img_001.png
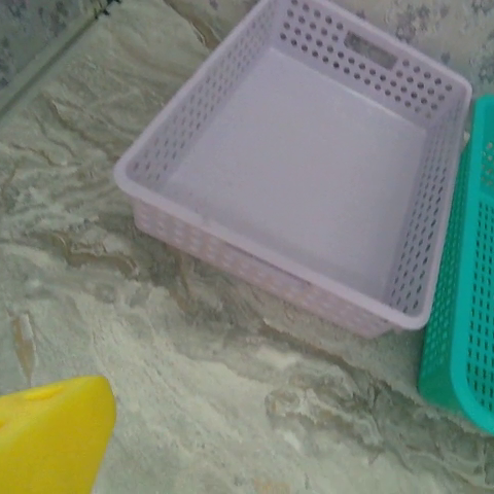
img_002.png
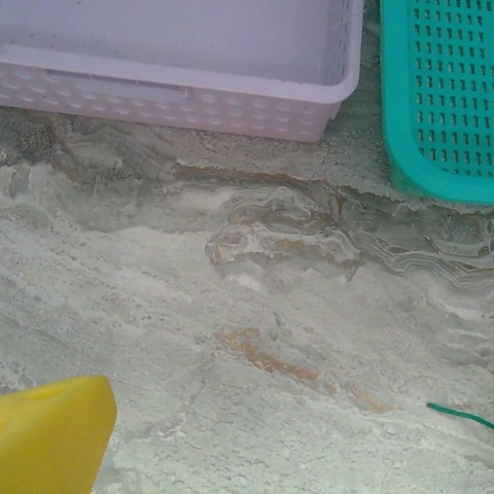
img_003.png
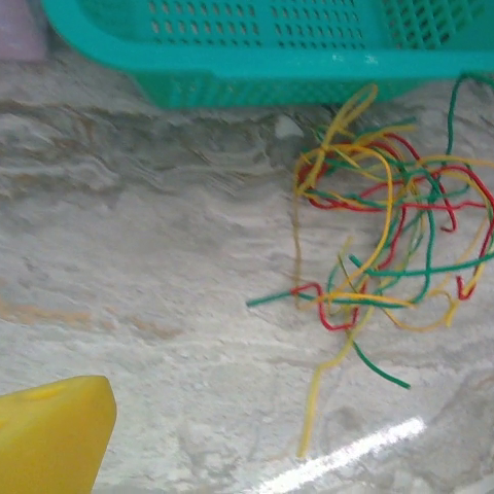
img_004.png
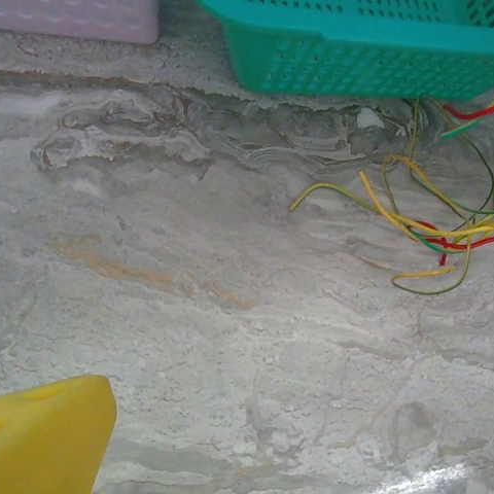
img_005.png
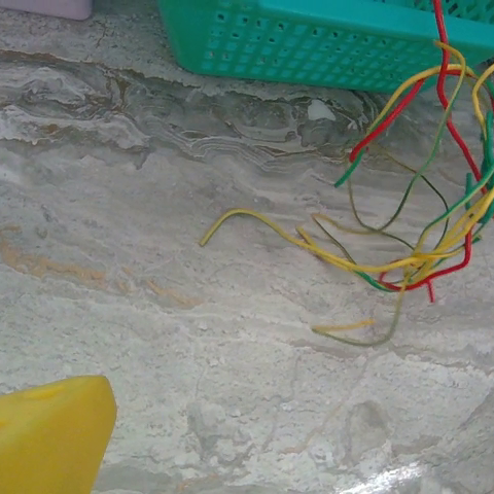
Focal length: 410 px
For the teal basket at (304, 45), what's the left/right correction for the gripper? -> 6 mm left
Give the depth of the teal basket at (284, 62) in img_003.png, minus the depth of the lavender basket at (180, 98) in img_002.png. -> -41 mm
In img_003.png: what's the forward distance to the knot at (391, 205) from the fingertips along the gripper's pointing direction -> 221 mm
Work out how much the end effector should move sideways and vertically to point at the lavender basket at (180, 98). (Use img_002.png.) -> 77 mm left, then 50 mm up
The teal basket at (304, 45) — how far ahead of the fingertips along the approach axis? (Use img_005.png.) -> 192 mm
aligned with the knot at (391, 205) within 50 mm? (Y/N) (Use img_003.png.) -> N
